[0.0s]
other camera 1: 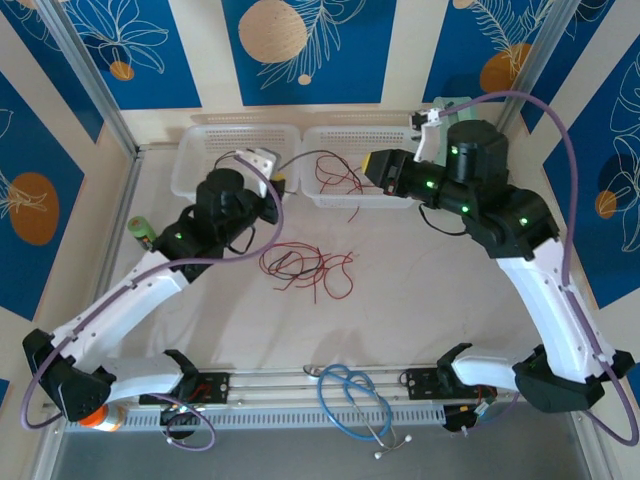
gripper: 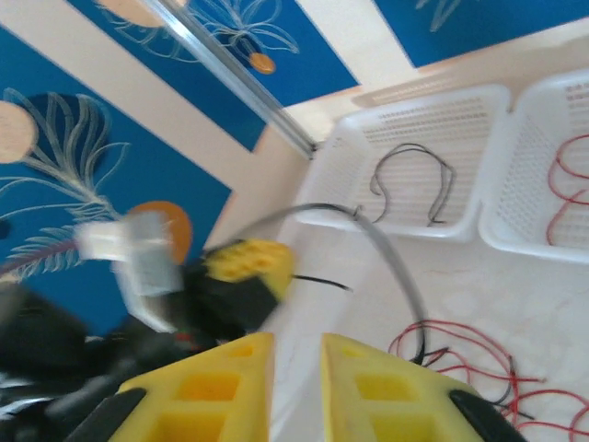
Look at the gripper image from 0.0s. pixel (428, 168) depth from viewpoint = 67.7 cm.
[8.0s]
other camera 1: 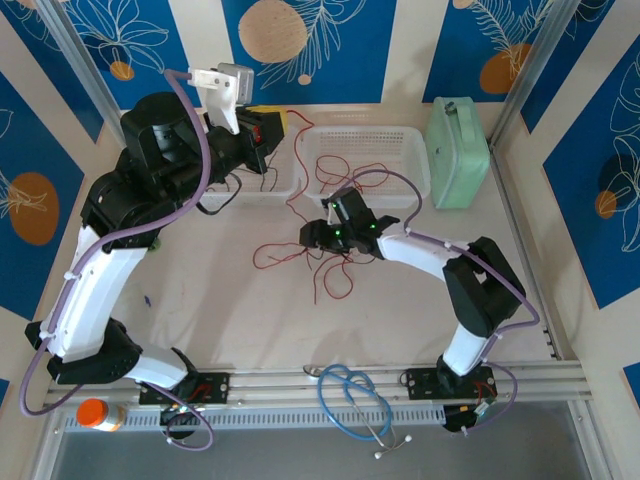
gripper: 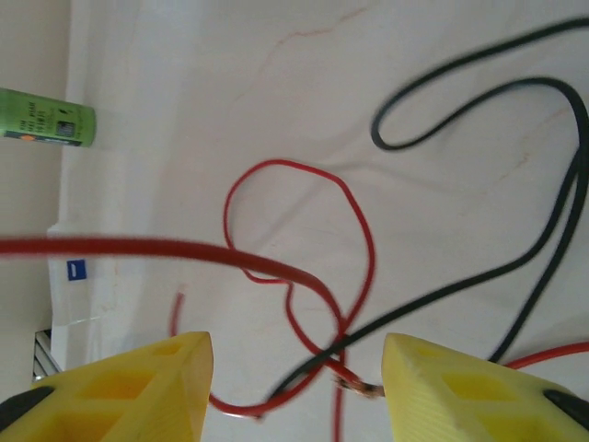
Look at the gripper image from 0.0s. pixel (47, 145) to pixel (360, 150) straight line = 60.8 cm.
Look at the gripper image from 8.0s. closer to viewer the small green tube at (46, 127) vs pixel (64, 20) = The small green tube at (46, 127).
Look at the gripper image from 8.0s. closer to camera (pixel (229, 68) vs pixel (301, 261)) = Pixel (301, 261).
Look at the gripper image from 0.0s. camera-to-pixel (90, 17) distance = 67.3 cm.
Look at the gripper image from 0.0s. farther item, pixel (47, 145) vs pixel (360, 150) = Pixel (360, 150).
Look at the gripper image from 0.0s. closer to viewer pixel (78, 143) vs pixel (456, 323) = Pixel (456, 323).
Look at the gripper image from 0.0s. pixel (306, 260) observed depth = 78.6 cm.
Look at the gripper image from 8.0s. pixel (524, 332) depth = 14.2 cm.
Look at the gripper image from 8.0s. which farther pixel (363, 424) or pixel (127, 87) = Pixel (127, 87).
